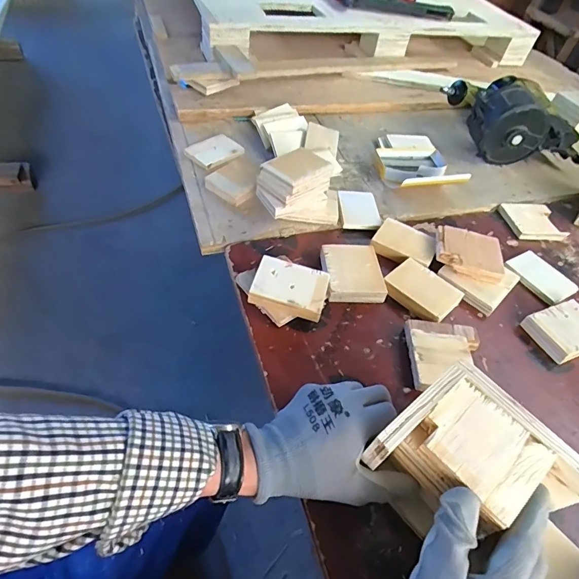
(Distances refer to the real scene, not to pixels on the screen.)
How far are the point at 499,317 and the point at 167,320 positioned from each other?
3.368 feet

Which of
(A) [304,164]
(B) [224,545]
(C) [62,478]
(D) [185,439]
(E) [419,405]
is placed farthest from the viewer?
(B) [224,545]

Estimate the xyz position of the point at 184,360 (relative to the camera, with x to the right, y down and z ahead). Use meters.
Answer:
(-0.342, 0.231, 1.290)

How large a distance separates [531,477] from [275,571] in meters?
0.748

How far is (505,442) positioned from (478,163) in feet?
2.085

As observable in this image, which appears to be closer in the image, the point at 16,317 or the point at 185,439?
the point at 185,439

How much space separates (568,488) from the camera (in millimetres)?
332

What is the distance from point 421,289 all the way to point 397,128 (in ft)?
1.538

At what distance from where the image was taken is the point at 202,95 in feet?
2.723

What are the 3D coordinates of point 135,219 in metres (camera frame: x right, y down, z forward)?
(-0.545, -0.246, 1.402)

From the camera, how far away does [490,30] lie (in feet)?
3.491

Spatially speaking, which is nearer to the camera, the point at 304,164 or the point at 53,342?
the point at 304,164

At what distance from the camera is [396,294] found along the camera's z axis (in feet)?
1.753

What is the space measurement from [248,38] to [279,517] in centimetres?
109.1

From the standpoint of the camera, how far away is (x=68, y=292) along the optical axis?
1.259 m

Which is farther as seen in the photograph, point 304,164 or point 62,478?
point 304,164

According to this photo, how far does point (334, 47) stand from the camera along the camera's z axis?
3.367ft

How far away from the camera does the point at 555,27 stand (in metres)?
2.019

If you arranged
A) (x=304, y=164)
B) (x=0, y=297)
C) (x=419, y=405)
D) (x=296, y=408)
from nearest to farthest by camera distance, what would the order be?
(x=419, y=405)
(x=296, y=408)
(x=304, y=164)
(x=0, y=297)

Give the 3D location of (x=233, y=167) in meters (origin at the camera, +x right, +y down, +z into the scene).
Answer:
(-0.096, -0.210, 0.683)

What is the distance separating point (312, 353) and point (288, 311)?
58 millimetres

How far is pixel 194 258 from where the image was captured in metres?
1.380

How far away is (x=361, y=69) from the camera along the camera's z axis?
943 millimetres
